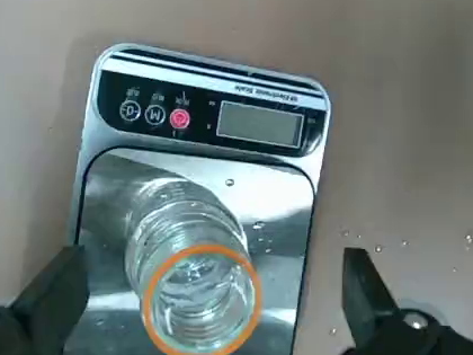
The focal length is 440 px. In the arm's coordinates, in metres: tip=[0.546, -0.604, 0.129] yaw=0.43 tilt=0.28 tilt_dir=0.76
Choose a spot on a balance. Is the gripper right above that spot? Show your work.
Balance: pixel (202, 151)
Spot straight below the gripper: (194, 216)
Offset right in the image ≈ 0.013 m
Offset up in the image ≈ 0.026 m
Image right, in the arm's axes = (cos(yaw), sin(yaw)) = (cos(0.43), sin(0.43)) = (0.909, 0.417)
Image up, in the arm's axes = (-sin(yaw), cos(yaw)) = (-0.417, 0.909)
Move = offset right · image right + offset up · image up = 0.013 · (0.909, 0.417) + 0.026 · (-0.417, 0.909) = (0.001, 0.029) m
Target = tip + move = (0.546, -0.604) + (0.001, 0.029) = (0.547, -0.575) m
Length of the move = √(0.001² + 0.029²) = 0.029 m
Lined up (within 0.02 m)? 0.029 ≥ 0.02, so no
